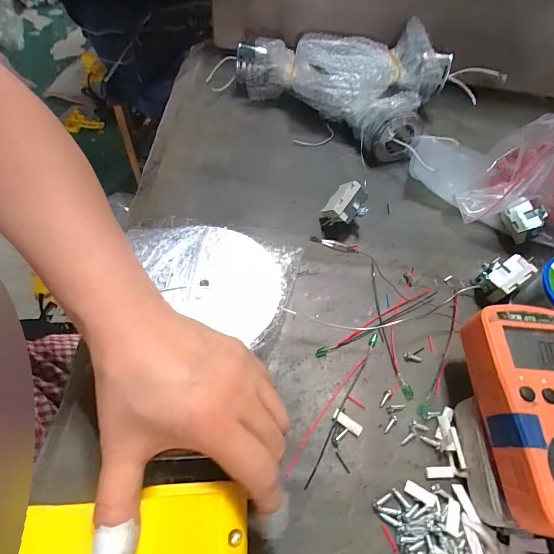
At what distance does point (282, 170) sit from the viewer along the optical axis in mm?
378

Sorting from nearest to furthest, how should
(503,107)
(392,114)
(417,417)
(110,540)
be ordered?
1. (110,540)
2. (417,417)
3. (392,114)
4. (503,107)

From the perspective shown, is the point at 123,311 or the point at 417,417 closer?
the point at 123,311

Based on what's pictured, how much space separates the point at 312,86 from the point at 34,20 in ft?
7.056

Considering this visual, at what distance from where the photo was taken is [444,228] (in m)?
0.360

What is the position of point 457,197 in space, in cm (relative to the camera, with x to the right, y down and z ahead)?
(18.7, -8.3, 35.7)

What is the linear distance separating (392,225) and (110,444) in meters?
0.303

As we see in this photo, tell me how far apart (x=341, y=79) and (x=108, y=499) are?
1.363 ft

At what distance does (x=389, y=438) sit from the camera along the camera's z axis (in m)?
0.244

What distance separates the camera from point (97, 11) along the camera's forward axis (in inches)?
28.93

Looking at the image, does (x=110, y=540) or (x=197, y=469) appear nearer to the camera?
(x=110, y=540)

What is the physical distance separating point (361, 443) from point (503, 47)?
1.747 ft

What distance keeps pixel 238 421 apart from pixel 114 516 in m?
0.066

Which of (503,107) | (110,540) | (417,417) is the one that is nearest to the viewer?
(110,540)

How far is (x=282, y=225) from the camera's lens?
337 mm

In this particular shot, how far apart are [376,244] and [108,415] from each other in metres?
0.265

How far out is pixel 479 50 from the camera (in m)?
0.471

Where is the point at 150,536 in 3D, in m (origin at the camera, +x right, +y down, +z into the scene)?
(-0.061, 0.125, 0.166)

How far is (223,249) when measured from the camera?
291 millimetres

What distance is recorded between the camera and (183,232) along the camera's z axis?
0.287 metres

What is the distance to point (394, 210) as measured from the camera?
364mm

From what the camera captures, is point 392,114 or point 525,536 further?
point 392,114

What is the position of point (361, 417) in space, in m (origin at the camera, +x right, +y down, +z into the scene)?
(0.061, 0.102, 0.249)
